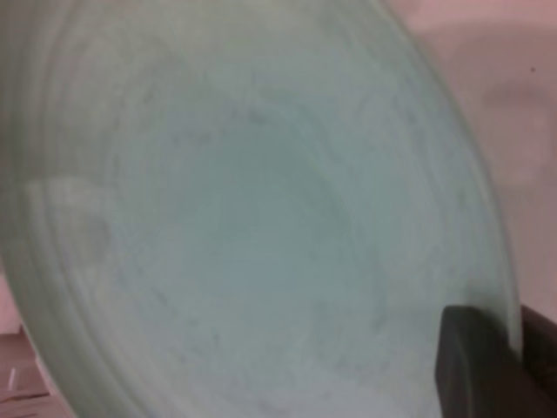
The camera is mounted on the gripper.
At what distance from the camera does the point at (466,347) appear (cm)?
10.3 cm
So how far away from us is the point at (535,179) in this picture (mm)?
201 mm
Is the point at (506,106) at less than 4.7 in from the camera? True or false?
False
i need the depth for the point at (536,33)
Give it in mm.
204 mm
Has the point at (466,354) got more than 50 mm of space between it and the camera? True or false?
True
